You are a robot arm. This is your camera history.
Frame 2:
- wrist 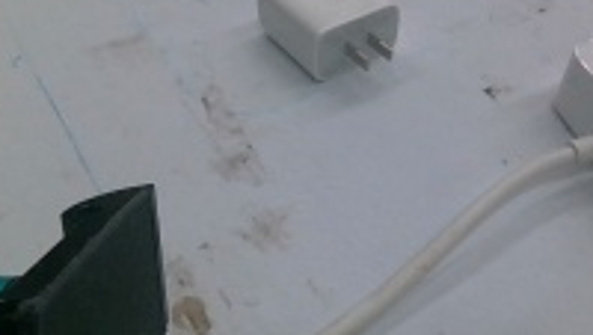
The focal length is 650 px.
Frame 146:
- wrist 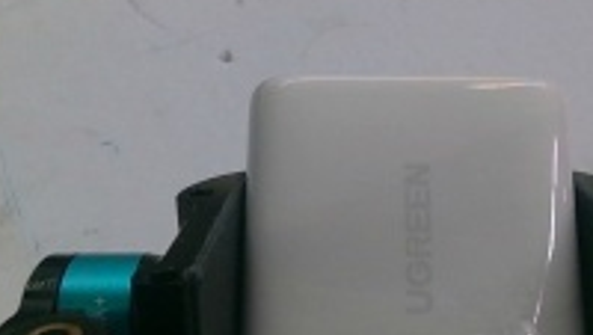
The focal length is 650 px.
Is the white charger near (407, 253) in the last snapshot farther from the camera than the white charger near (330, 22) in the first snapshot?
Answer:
No
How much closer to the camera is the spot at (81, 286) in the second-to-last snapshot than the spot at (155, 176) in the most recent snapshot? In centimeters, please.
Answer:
14.7 centimeters
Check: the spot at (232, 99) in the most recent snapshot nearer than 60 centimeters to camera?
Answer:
Yes
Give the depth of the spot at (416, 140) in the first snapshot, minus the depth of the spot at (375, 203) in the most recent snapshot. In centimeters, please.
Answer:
17.7 centimeters
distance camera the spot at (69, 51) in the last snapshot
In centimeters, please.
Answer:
25.8 centimeters
